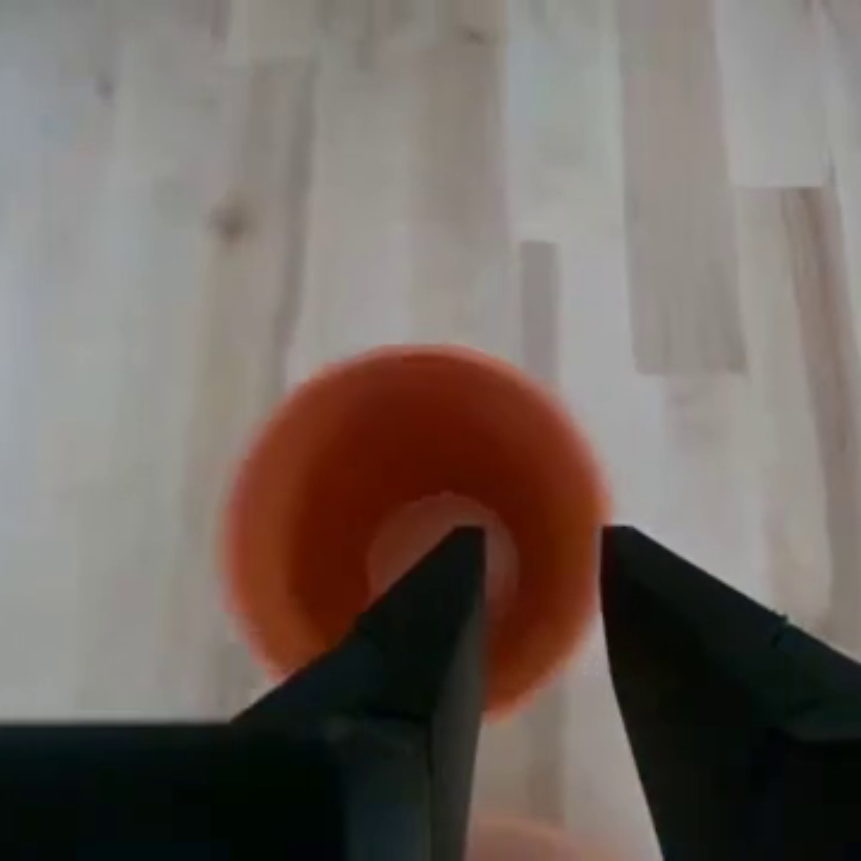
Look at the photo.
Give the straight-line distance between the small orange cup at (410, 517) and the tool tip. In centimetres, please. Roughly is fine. 10
